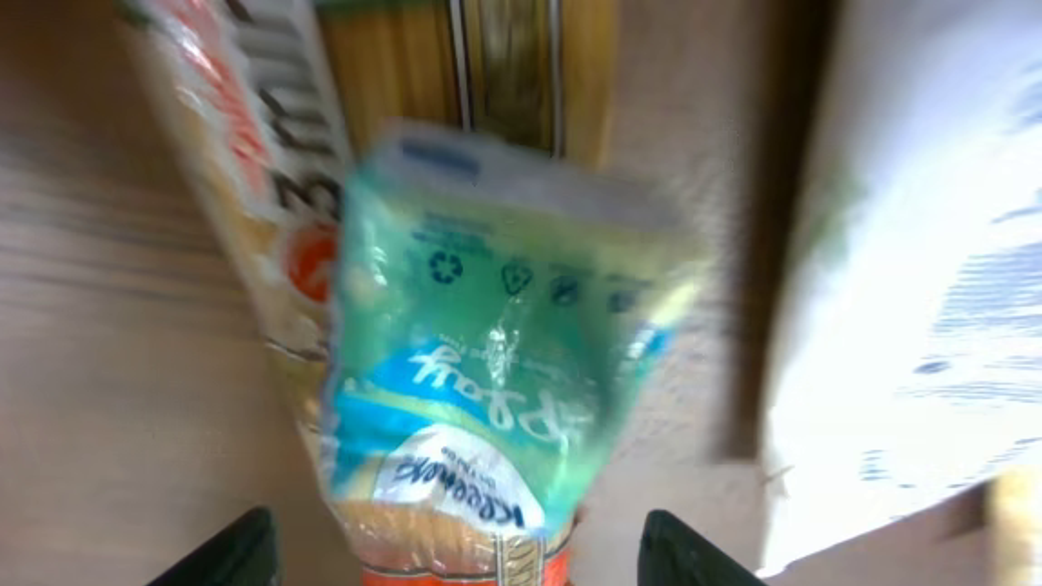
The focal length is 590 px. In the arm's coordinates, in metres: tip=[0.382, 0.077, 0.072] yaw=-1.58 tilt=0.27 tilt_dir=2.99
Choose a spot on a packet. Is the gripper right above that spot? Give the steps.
Packet: at (520, 269)
Going straight down, the gripper lands at: (459, 456)
Gap right in the image ~ 0.009 m
Gap up in the image ~ 0.040 m
Image right, in the arm's axes = (cos(yaw), sin(yaw)) = (cos(-1.58), sin(-1.58)) = (-0.009, -1.000)
Image up, in the arm's axes = (-sin(yaw), cos(yaw)) = (1.000, -0.009)
Move = gap right * image right + gap up * image up = 0.009 * (-0.009, -1.000) + 0.040 * (1.000, -0.009) = (0.040, -0.009) m
Target = tip + move = (0.382, 0.077) + (0.040, -0.009) = (0.422, 0.068) m
Length of the move = sqrt(0.040**2 + (-0.009)**2) = 0.041 m
Lined up (within 0.02 m)? 0.041 >= 0.02, so no
